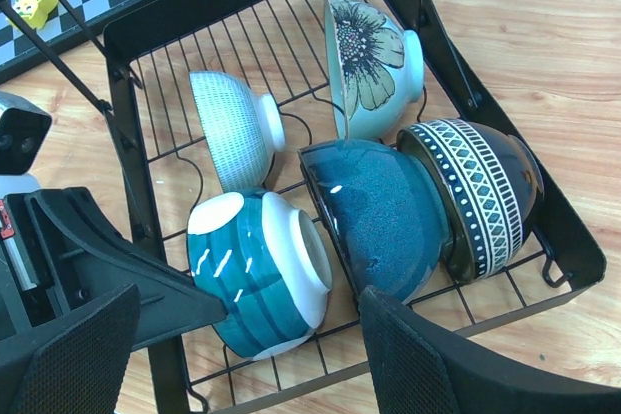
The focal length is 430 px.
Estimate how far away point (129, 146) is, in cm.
38.6
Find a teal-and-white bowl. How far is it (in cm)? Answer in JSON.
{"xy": [255, 247], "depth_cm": 24.6}
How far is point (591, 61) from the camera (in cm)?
36.4
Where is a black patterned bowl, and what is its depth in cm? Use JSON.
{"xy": [479, 162], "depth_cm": 23.6}
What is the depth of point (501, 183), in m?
0.234
